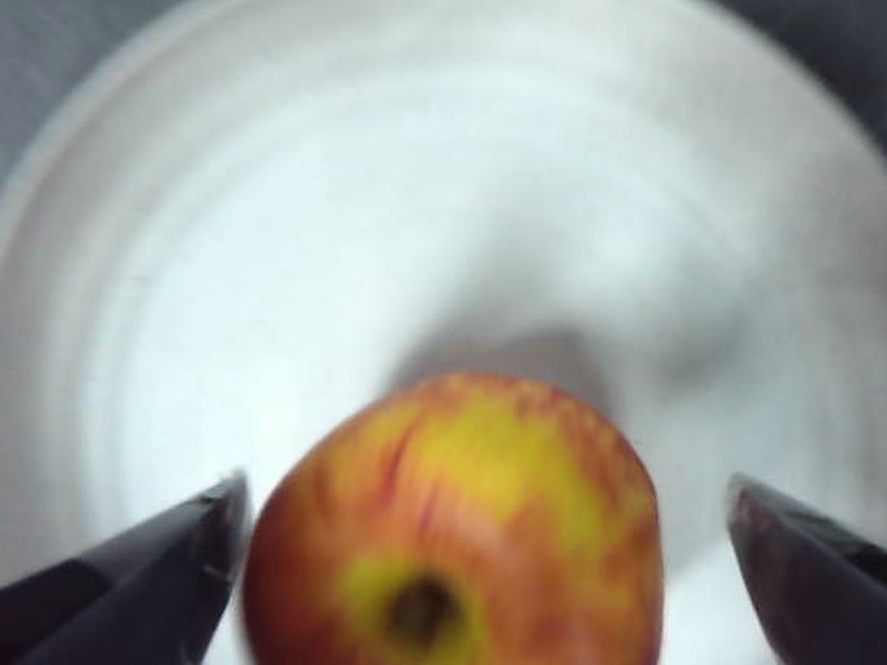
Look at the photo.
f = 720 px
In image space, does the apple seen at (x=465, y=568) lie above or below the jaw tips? Below.
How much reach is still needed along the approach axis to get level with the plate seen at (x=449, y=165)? 0.047 m.
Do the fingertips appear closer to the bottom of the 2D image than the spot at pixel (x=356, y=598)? No.
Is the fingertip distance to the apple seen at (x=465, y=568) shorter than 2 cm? No.
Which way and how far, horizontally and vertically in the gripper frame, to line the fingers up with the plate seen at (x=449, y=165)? Left 0.009 m / up 0.054 m.
